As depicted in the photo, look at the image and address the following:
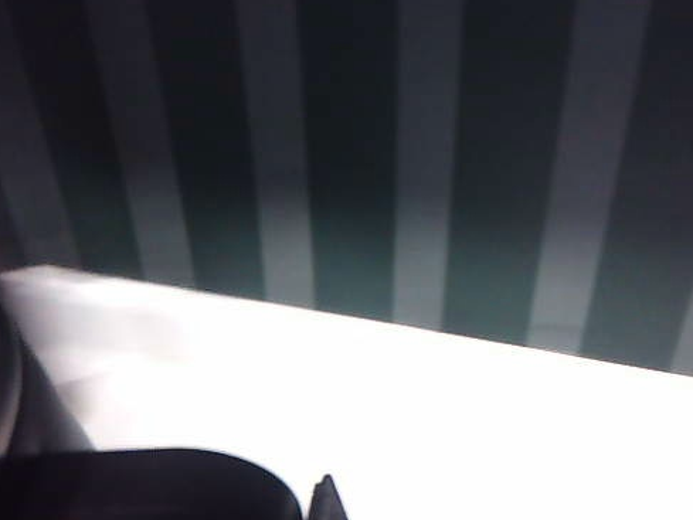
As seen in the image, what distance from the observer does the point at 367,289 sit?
374mm

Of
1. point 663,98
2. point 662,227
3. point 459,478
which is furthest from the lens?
point 459,478

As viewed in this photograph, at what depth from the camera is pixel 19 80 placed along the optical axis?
0.36 m

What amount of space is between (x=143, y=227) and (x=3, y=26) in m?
0.13

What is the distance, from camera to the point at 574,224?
32.0 cm

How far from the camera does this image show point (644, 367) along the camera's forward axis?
13.94 inches

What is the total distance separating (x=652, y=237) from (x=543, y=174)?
0.06 m

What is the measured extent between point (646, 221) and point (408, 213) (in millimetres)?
117

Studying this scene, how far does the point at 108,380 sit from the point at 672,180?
0.35 meters

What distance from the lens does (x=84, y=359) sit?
1.428 feet

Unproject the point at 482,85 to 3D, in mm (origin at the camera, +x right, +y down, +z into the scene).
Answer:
(63, -81, 297)

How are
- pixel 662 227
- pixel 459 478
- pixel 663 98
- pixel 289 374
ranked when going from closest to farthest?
pixel 663 98, pixel 662 227, pixel 459 478, pixel 289 374

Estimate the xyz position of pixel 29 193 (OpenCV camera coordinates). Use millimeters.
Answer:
(-192, -41, 397)

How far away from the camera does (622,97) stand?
28.4 cm

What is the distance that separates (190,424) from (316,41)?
23.3 centimetres

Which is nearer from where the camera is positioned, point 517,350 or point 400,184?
point 400,184

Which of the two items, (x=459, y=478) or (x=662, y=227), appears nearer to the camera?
(x=662, y=227)

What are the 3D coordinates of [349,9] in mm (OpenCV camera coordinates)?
(1, -115, 295)

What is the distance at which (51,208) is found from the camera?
1.312 feet

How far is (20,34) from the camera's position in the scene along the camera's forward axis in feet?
1.12

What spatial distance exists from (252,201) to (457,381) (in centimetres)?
15.9

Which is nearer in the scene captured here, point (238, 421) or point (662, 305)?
point (662, 305)

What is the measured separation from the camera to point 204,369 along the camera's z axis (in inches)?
16.85
